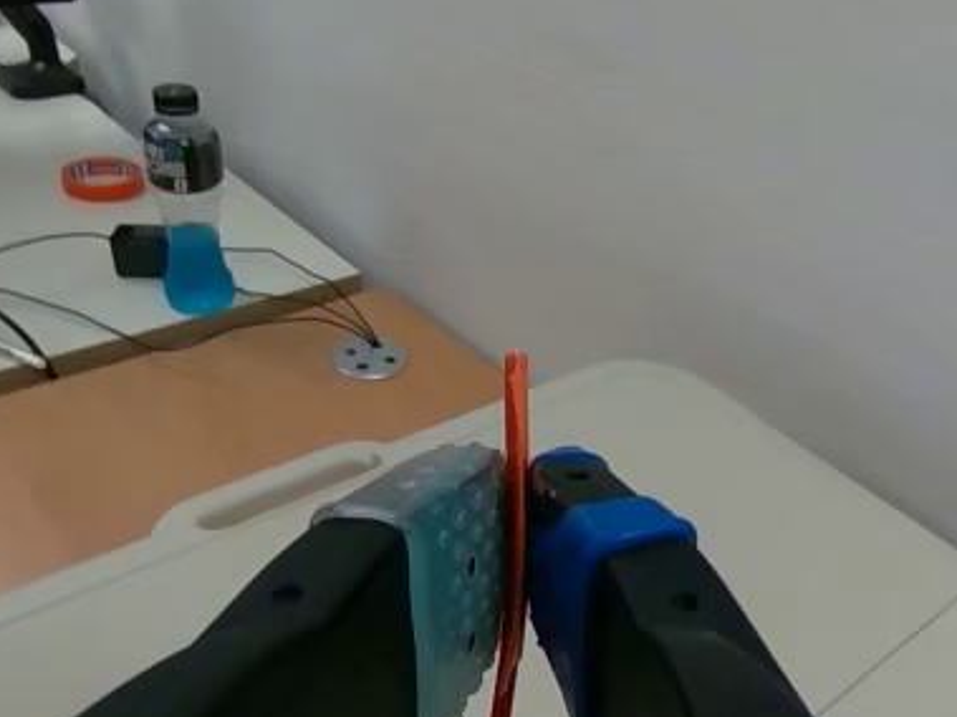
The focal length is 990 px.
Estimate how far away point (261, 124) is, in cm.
119.4
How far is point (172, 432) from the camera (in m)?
0.88
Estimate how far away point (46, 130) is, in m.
1.30
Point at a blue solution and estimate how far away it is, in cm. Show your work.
Location: (200, 286)
Opposite edges: (199, 225), (199, 314)
Apparent size = 314 - 225 = 89 px
Real size: about 8.9 cm
Distance from the camera = focal length * real size / apparent size = 990 * 8.9 / 89 = 99.0 cm
